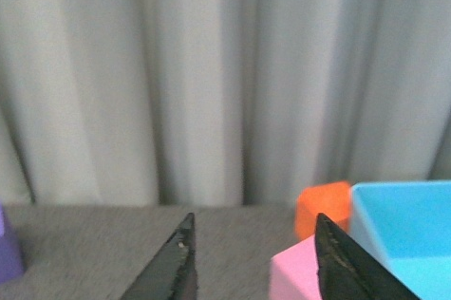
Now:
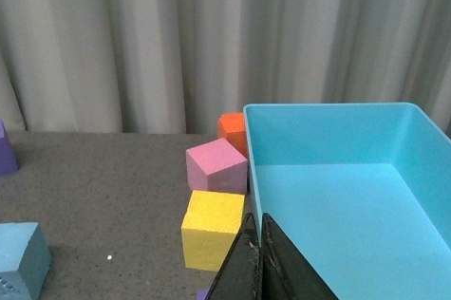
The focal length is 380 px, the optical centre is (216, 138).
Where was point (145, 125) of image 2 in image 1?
[190, 194]
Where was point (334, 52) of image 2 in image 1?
out of view
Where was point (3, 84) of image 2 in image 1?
[2, 147]
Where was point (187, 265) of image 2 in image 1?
out of view
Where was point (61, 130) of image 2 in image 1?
[79, 202]
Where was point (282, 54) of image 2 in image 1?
[372, 100]
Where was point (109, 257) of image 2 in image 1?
out of view
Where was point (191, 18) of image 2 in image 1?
[256, 57]
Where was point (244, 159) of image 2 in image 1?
hidden
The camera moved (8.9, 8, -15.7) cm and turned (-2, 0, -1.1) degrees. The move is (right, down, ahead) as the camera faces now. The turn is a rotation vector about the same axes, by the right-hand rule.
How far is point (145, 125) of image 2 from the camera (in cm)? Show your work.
In image 1: (190, 194)
Lens distortion: small
Without the rotation = (190, 194) rotated by (2, 0, 1.1) degrees = (189, 180)
Parallax in y = 180 - 125 = 55 px
Pixels from centre = 180 - 138 = 42 px
Depth = (focal length * move down - pixels from centre * move ahead) / parallax = (380 * 8 - 42 * (-15.7)) / 55 = (3040 - (-659.4)) / 55 = 3699.4 / 55 = 67.3 cm
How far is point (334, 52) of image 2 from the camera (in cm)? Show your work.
In image 1: out of view, so can't triangulate
Depth ≈ 58.7 cm
